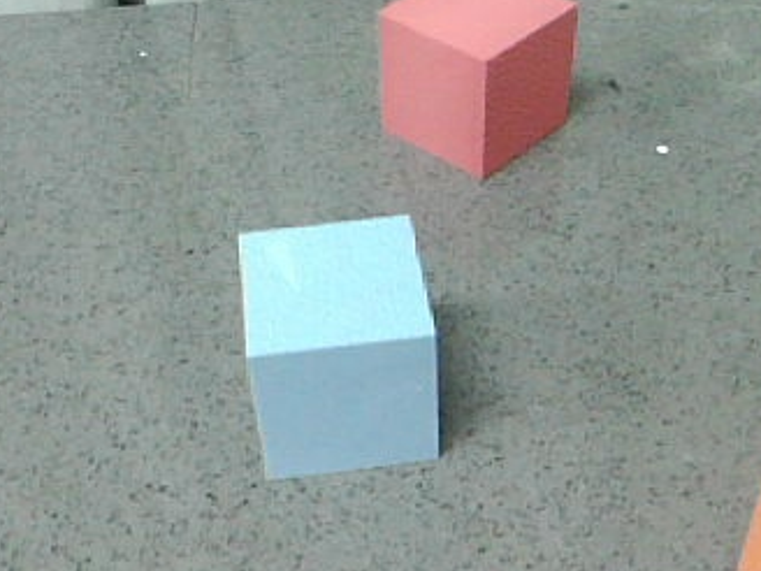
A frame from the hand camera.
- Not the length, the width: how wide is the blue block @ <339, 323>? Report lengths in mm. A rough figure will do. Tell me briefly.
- The blue block @ <339, 323>: about 59 millimetres.
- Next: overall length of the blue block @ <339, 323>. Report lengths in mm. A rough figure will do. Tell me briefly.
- Probably 83 millimetres.
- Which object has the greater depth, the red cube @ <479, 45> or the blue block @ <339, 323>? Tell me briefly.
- The red cube lies farther out.
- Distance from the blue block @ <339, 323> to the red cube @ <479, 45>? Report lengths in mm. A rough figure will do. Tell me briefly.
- Around 171 millimetres.
